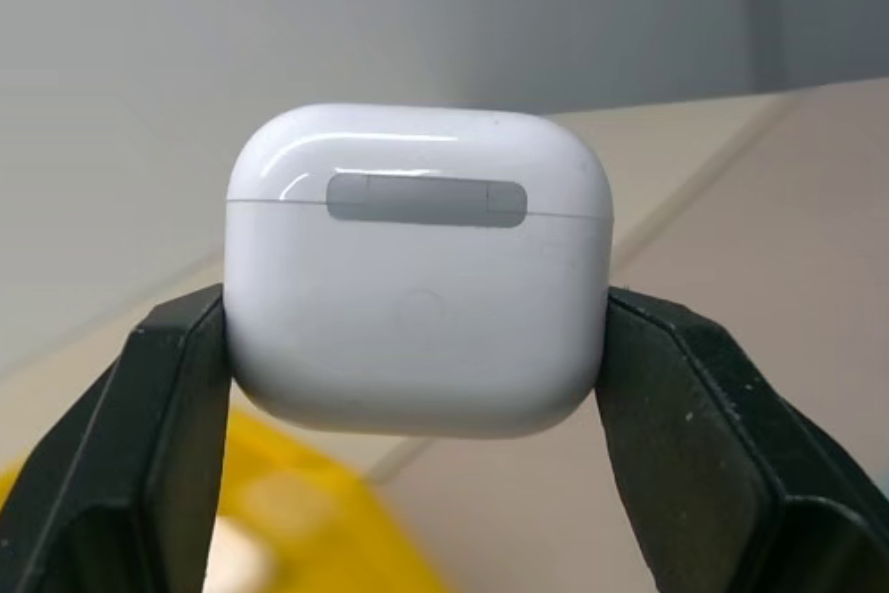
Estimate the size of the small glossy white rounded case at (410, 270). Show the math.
True span ≈ 4.8 cm
Edge pixels: (226, 261), (606, 280)
Span in the image = √((606 − 226)² + (280 − 261)²) = 380 px
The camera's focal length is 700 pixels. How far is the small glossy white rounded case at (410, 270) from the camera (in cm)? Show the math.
Depth = focal length × true span / span in the image = 700 × 4.8 / 380 = 8.8 cm
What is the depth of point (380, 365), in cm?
8.5
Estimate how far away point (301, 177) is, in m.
0.087
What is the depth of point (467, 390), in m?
0.085
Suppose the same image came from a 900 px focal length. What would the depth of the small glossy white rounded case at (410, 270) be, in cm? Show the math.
Depth = focal length × true span / span in the image = 900 × 4.8 / 380 = 11.4 cm
